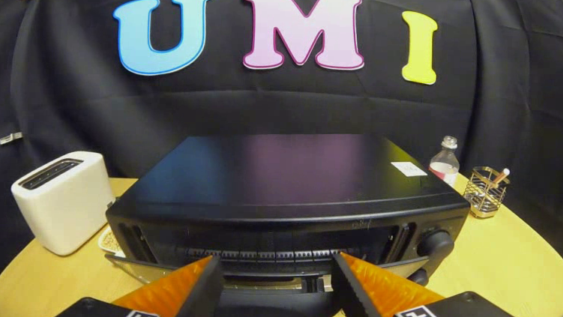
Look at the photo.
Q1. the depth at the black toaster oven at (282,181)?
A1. 22.1 cm

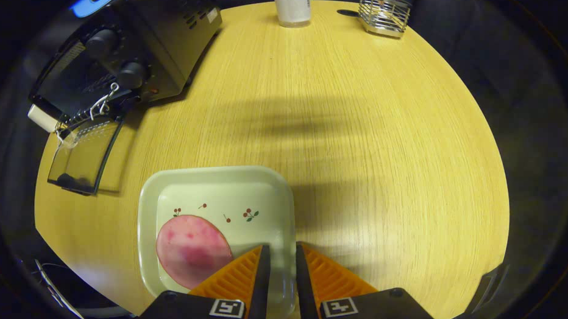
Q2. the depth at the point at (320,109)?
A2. 20.4 cm

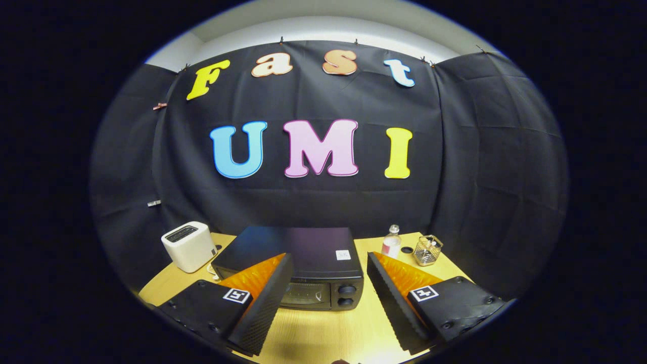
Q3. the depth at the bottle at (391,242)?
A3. 52.4 cm

